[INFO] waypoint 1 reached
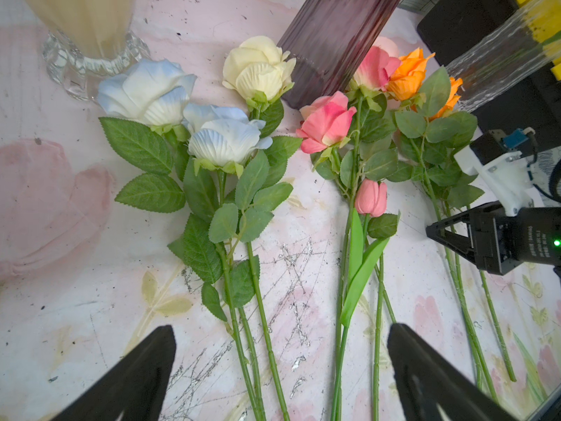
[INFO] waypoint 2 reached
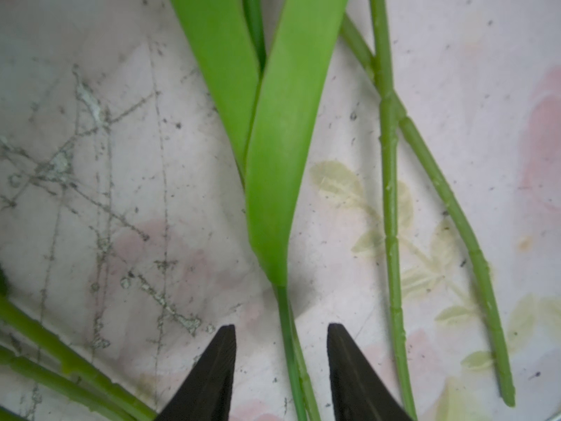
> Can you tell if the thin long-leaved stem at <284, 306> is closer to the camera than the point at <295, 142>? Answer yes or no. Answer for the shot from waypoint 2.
no
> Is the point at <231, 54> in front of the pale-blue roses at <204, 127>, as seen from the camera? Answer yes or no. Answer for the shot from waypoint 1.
no
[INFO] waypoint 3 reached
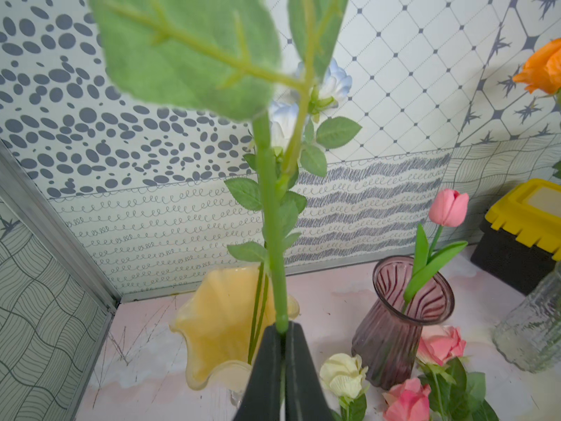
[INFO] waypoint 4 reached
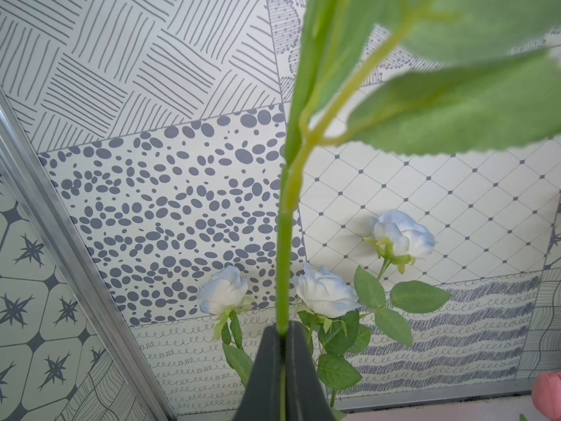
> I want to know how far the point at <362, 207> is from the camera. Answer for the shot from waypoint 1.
The depth is 28.1 cm.
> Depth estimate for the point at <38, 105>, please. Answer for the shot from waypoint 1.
Maybe 21.0 cm.
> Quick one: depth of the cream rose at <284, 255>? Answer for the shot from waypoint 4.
6.7 cm, roughly.
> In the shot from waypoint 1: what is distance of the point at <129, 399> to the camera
Estimated at 7.1 cm.
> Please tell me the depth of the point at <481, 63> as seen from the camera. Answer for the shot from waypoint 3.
39.9 cm, roughly.
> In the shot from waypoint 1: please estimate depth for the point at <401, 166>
I'd estimate 34.6 cm.
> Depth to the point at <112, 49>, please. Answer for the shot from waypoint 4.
About 30.7 cm from the camera.
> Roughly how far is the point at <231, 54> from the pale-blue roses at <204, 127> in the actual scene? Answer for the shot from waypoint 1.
The distance is about 10.4 cm.
